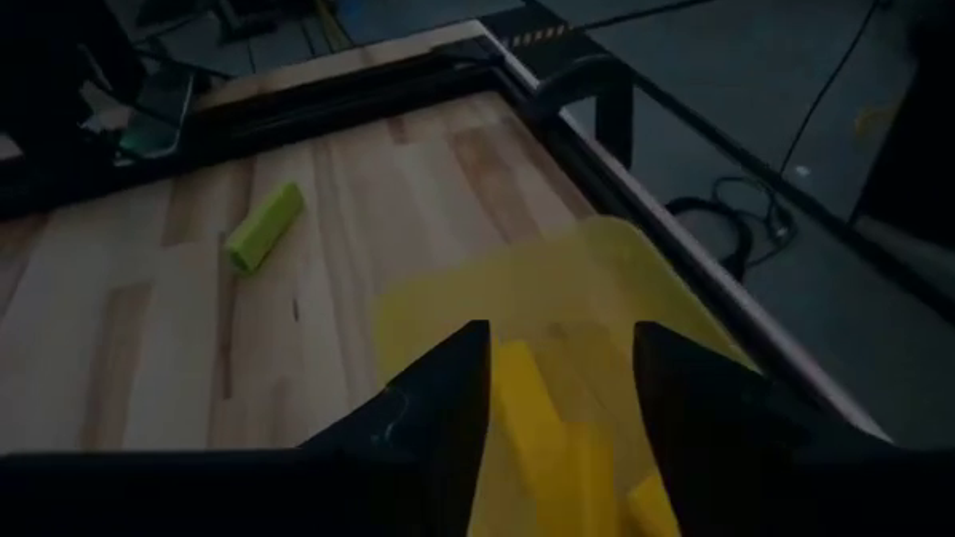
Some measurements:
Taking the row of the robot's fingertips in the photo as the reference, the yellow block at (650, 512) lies below it.
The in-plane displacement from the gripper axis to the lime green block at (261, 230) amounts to 18.0 centimetres to the left and 5.2 centimetres down.
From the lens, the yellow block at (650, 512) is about 19.9 centimetres away.
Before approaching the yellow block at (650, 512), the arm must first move 4.2 centimetres to the right and 10.8 centimetres down.
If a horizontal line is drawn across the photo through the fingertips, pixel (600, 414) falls below it.
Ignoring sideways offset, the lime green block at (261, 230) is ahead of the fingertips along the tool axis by 23.0 centimetres.
